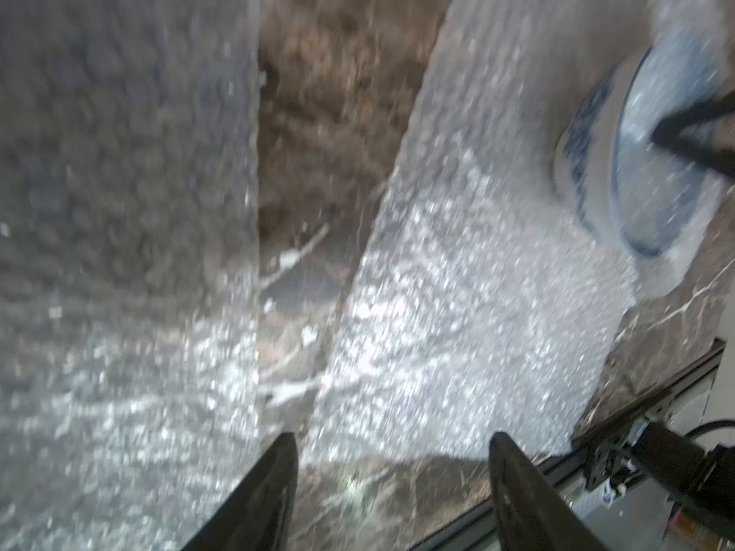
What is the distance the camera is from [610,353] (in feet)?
1.03

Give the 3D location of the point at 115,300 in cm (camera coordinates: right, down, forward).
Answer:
(-9.4, 0.9, 12.4)

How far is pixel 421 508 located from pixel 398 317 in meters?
0.16

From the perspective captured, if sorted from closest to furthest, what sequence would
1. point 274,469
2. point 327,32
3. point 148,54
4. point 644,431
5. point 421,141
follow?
point 274,469 < point 148,54 < point 327,32 < point 421,141 < point 644,431

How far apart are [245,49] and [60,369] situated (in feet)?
0.43

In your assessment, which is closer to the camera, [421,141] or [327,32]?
[327,32]

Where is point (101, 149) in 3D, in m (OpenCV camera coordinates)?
(-0.090, -0.040, 0.112)

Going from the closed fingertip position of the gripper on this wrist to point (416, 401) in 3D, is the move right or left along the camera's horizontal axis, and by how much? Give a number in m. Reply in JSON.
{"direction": "right", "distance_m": 0.026}

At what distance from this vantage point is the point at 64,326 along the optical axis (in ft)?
0.39

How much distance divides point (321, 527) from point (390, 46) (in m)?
0.26

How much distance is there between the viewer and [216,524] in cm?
6.6

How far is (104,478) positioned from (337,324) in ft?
0.37

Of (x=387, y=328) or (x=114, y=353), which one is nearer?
(x=114, y=353)

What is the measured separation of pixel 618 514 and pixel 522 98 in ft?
1.90

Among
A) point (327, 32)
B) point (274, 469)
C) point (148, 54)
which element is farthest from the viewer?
point (327, 32)

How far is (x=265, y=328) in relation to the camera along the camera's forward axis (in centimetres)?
15.2

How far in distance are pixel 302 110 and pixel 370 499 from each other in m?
0.22

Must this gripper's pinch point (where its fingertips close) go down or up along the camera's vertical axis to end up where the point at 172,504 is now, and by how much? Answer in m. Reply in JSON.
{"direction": "down", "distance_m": 0.050}

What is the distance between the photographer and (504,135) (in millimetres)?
185

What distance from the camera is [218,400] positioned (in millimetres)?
150

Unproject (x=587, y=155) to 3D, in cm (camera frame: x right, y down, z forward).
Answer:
(12.1, -6.1, 16.0)

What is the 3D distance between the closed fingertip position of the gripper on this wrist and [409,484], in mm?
160

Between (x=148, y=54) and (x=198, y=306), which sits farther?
(x=198, y=306)

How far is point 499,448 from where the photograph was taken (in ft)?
0.28

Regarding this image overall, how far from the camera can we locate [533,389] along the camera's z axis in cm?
26.4

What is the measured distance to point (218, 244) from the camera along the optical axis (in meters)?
0.13

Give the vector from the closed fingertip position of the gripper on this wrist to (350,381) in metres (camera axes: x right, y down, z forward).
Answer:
(-0.017, 0.007, 0.085)
